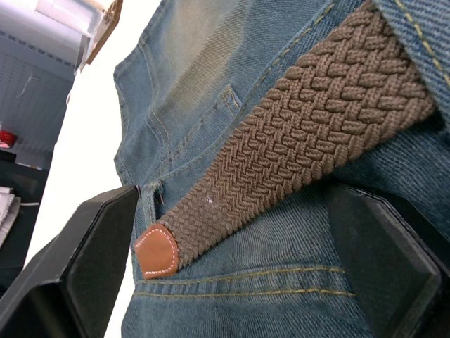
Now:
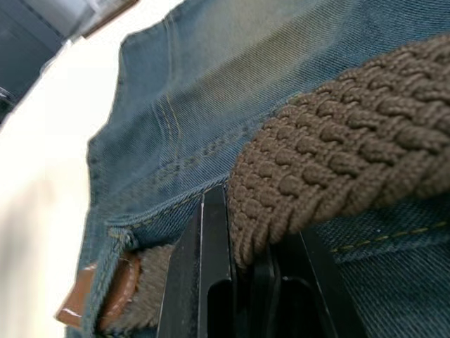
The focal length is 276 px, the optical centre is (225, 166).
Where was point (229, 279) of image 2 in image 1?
moved
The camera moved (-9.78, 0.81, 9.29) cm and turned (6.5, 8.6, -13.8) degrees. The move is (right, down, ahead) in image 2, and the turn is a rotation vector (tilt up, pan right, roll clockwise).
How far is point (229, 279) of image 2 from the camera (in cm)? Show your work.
Match in image 1: it moved, so can't triangulate
Depth by eye ≈ 5.7 cm
